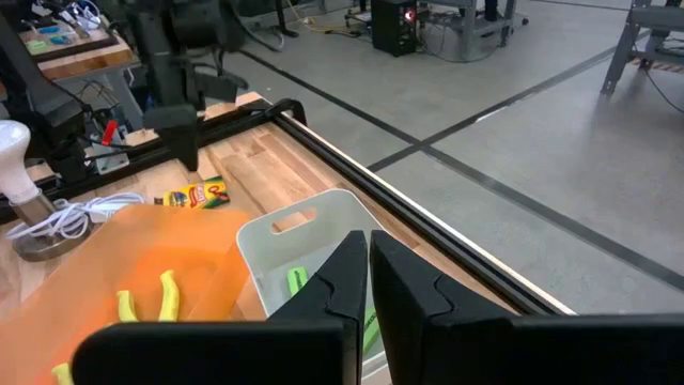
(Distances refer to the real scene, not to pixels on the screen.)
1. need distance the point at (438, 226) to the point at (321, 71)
3.05 m
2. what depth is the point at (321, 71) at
3.25 m
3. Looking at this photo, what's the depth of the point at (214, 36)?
0.42 m
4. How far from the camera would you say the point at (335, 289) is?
0.07 m
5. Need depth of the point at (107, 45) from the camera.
1.43 m
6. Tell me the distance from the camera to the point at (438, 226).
0.44 m
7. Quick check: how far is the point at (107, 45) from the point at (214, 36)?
1.37 m
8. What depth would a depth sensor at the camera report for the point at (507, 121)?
2.22 m
